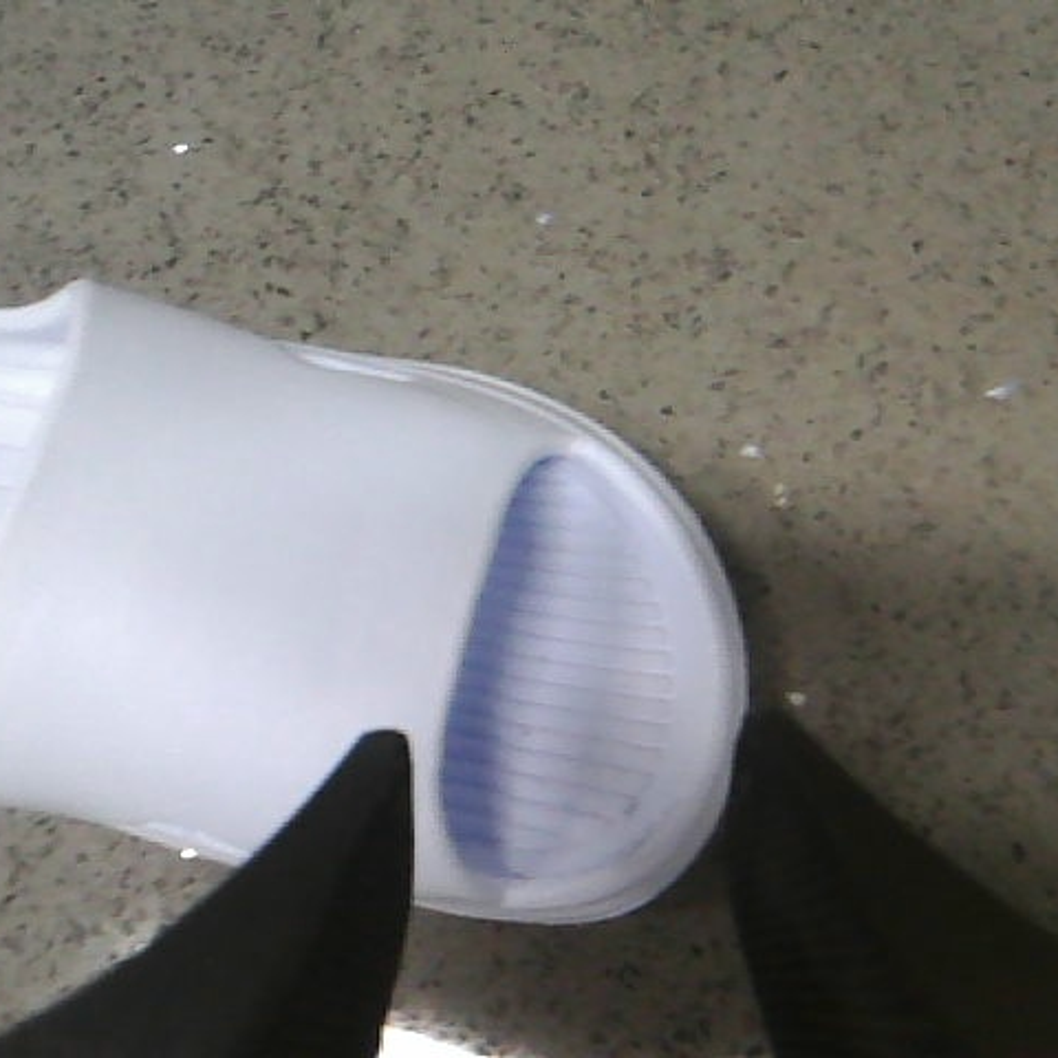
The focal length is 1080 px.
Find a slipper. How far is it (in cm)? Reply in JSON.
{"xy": [181, 552], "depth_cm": 17.0}
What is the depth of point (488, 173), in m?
0.249
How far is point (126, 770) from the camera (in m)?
0.166
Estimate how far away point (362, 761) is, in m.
0.104
